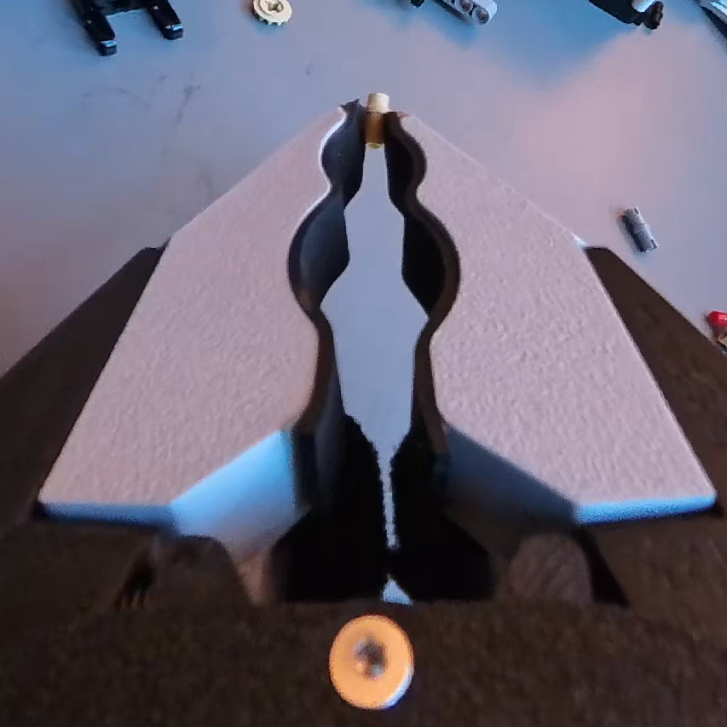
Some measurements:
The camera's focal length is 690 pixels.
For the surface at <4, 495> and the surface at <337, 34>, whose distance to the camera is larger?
My answer is the surface at <337, 34>.

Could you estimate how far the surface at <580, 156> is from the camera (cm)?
It's roughly 24.0 centimeters from the lens.

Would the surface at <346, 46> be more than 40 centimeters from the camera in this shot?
nope

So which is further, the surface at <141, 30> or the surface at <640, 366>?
The surface at <141, 30> sits farther back.

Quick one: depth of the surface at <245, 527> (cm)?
Roughly 7.6 centimeters from the viewpoint.

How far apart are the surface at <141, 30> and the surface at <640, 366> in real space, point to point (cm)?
Around 18.1 centimeters.

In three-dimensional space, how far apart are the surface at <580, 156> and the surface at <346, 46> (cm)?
It's about 9.5 centimeters.

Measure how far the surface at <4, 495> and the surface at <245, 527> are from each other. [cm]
Roughly 2.3 centimeters.

